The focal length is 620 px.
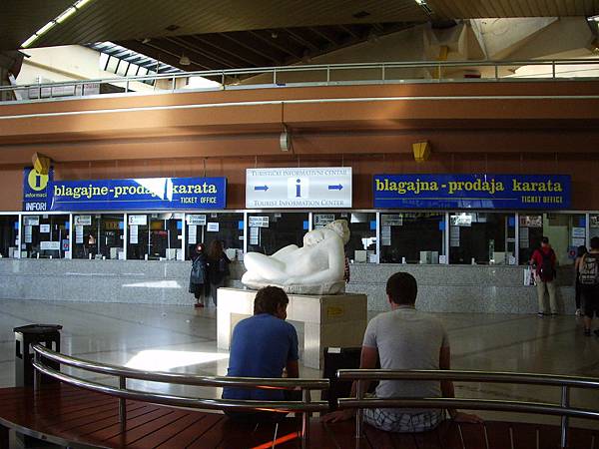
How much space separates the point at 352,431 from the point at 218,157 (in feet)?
38.8

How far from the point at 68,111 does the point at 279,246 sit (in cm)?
577

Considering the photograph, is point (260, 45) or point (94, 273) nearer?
point (94, 273)

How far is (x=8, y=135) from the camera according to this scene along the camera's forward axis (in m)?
14.7

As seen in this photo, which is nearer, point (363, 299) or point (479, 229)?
point (363, 299)

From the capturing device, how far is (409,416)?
136 inches

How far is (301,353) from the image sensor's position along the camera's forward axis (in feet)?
27.3

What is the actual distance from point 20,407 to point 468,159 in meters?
11.5

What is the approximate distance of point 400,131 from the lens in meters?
13.5

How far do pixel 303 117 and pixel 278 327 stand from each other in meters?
9.34

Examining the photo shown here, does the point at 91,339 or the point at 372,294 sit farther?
the point at 372,294

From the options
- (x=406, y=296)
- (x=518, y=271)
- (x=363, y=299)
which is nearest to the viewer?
(x=406, y=296)

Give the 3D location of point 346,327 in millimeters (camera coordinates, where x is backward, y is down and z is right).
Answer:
(-7906, 1322, 607)

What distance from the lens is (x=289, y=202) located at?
14.1 m

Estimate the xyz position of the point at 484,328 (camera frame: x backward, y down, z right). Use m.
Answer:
(-10.88, 1.84, 3.26)

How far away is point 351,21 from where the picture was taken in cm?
1405

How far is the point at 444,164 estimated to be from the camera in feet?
45.4

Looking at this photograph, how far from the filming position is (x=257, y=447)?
11.0 feet

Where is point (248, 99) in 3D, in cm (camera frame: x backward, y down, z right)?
(-1311, -266, -109)

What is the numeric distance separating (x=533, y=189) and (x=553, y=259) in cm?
167

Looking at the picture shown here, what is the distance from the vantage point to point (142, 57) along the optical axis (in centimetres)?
2898

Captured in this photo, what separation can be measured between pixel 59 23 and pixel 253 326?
41.5 feet

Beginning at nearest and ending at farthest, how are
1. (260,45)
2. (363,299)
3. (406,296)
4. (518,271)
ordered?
1. (406,296)
2. (363,299)
3. (518,271)
4. (260,45)
